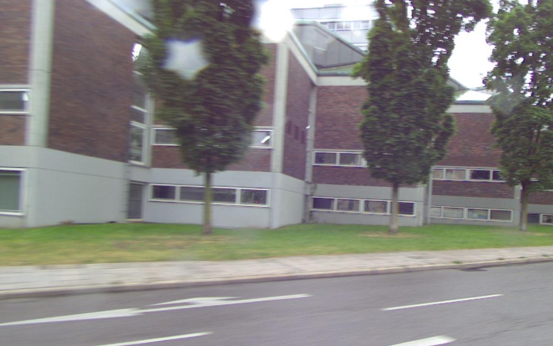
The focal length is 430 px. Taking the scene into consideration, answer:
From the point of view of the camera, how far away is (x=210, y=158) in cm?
1572

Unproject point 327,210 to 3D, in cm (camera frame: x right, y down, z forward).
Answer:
(332, 235, 2751)

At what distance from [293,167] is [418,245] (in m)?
11.0

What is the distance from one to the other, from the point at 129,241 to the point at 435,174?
85.7 ft

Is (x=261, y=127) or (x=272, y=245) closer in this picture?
(x=272, y=245)

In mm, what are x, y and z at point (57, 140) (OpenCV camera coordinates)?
(-8508, -1205, 17735)

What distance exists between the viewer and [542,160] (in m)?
23.5

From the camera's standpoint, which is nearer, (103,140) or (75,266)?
(75,266)

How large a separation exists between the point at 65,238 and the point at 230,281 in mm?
5624

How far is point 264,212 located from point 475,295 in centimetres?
1470

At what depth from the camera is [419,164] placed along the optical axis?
1967 cm

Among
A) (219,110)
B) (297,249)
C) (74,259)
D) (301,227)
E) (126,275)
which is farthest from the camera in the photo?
(301,227)

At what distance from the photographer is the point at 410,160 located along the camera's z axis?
19.3 metres

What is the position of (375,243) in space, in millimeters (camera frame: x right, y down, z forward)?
(3315, 2274, 14004)

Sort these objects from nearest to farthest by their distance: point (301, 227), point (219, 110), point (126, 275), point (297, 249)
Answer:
point (126, 275) < point (297, 249) < point (219, 110) < point (301, 227)

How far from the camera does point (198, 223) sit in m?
19.2

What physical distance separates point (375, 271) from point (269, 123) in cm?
1269

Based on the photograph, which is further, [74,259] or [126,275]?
[74,259]

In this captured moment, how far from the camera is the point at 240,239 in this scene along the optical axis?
13390 mm

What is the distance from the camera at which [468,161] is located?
31.8 m

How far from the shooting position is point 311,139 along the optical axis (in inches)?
1112

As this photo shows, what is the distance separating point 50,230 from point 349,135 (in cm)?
1864

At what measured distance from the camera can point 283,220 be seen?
2249 cm
